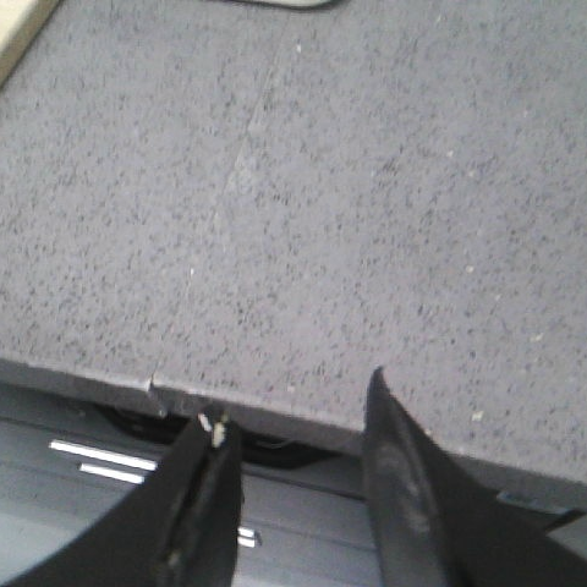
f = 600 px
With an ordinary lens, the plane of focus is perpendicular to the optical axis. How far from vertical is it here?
about 60 degrees
